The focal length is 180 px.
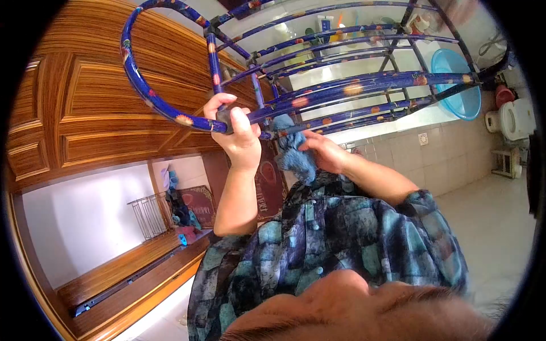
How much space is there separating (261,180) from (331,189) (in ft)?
3.95

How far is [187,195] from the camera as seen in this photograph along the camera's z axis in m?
1.93

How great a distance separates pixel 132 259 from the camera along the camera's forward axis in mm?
1354

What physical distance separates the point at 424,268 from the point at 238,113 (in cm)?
29.2

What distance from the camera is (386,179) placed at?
0.31m

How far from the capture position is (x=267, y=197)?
162.2 centimetres

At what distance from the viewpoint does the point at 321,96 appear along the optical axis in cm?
17.0

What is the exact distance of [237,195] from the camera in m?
0.30

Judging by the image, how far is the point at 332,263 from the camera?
19.8cm

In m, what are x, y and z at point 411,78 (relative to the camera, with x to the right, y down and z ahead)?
(0.154, -0.107, 0.128)

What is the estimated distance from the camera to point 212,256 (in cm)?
27.5

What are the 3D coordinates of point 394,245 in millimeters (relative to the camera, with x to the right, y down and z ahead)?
(157, 93, 177)

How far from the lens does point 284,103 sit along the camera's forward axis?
0.19m

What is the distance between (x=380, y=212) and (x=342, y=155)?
0.485 feet

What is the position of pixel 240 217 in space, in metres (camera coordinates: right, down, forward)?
(-0.064, 0.082, 0.324)
